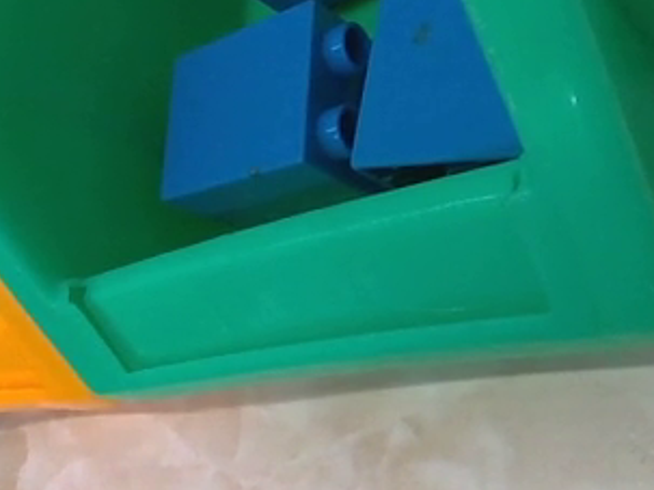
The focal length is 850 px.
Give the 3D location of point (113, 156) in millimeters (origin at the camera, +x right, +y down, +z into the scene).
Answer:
(-45, -18, 178)

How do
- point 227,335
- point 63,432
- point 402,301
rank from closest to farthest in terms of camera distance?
1. point 402,301
2. point 227,335
3. point 63,432

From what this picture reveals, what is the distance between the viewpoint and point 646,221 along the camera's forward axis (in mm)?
100

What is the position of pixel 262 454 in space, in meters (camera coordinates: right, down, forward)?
(-0.015, 0.047, 0.186)

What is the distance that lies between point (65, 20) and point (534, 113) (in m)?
0.115

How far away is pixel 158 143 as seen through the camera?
0.189 m

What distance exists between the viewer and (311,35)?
0.154 meters

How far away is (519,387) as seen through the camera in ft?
0.490

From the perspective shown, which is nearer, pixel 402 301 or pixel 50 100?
pixel 402 301

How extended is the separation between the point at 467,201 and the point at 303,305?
1.41 inches

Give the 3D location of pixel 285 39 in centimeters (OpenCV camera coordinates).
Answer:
(-0.8, -3.7, 15.8)

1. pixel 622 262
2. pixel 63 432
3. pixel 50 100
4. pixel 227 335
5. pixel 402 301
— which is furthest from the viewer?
pixel 63 432

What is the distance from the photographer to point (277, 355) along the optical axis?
143 mm

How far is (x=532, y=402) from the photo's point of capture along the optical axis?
147mm

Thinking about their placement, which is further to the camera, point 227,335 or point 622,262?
point 227,335

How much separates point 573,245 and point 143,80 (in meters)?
0.115

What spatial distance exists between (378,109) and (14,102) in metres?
0.072

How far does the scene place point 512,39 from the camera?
0.305ft

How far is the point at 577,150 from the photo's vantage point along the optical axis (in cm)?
9.7

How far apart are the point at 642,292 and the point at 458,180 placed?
1.06 inches

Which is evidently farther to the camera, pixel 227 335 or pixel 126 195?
pixel 126 195

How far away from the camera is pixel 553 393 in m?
0.145
